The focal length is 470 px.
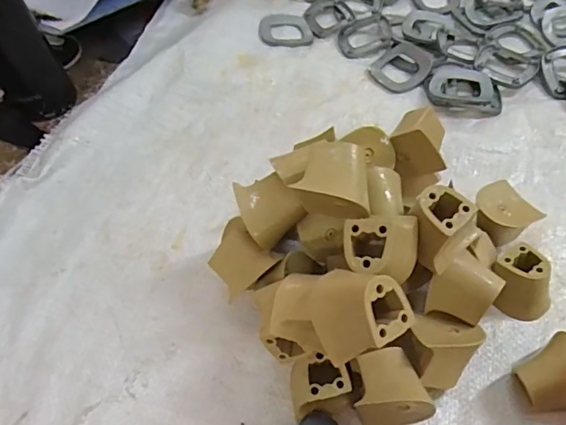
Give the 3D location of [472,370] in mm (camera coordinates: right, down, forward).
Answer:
(129, 107, 314)

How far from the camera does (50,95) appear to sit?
0.530m

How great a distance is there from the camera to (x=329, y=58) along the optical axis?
1.771 ft

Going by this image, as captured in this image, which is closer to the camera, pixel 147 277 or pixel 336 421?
pixel 336 421

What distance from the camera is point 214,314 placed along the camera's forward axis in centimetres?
35.8

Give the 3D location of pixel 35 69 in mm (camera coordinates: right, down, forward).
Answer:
(-257, -149, 507)

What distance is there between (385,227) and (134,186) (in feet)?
0.911

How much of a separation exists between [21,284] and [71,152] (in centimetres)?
14.9

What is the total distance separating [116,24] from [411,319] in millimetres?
547

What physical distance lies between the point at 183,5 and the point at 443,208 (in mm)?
507

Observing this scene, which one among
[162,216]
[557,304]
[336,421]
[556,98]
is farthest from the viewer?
[556,98]

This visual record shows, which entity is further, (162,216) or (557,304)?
(162,216)

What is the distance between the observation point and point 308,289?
26.3 cm

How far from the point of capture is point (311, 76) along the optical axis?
525mm

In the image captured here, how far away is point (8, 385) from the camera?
13.44 inches

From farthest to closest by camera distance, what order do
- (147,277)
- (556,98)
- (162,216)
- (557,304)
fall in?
(556,98) → (162,216) → (147,277) → (557,304)

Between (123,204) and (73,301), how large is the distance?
3.89 inches

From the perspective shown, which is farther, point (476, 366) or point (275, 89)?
point (275, 89)

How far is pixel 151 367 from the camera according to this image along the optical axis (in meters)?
0.339

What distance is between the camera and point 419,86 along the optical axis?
0.495 metres

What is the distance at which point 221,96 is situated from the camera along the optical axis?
507 mm

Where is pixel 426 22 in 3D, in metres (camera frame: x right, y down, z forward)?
(0.172, -0.227, 0.558)

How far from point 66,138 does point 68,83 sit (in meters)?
0.101
